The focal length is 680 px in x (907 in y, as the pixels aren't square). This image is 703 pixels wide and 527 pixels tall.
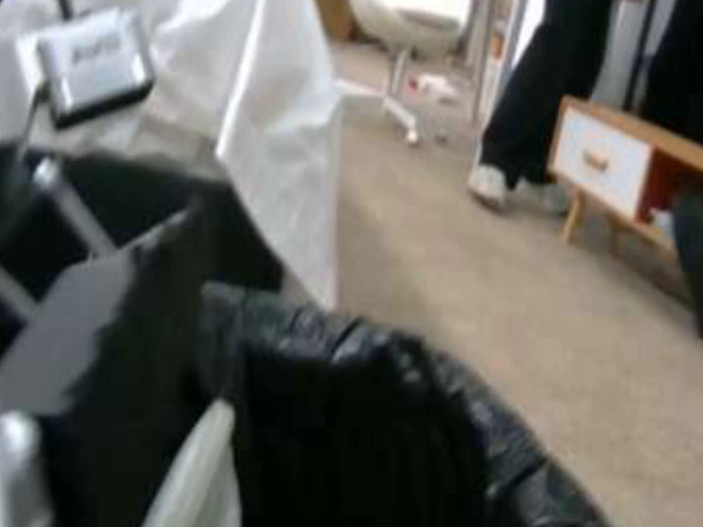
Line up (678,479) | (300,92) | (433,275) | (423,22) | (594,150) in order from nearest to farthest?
(300,92), (678,479), (433,275), (594,150), (423,22)

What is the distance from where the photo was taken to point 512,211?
8.231 feet

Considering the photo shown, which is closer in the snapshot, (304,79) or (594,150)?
(304,79)

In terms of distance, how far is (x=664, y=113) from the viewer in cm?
260.7

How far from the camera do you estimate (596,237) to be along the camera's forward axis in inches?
96.48

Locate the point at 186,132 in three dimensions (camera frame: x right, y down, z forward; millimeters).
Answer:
(-169, -102, 709)

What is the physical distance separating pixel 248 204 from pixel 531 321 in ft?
3.638

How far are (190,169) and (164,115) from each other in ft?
0.187

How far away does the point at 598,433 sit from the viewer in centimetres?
127.1

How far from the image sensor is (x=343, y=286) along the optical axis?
1560 millimetres

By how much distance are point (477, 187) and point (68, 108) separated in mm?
2291

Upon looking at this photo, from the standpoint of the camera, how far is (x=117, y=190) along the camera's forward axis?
2.320 ft

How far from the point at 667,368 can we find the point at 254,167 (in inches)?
50.37

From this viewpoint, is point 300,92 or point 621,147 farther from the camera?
point 621,147

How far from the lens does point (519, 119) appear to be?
7.856 feet

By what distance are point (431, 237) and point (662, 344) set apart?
671 mm

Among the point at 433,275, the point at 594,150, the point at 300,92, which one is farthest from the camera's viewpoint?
the point at 594,150

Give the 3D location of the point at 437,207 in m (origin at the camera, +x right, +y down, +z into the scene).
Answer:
(0.299, -0.145, 2.292)

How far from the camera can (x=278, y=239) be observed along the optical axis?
73.3 centimetres

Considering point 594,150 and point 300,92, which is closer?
point 300,92

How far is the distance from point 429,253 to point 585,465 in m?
0.793

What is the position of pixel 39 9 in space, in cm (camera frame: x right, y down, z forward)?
(-28.7, -17.7, 63.9)

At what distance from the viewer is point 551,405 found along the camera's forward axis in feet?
4.299
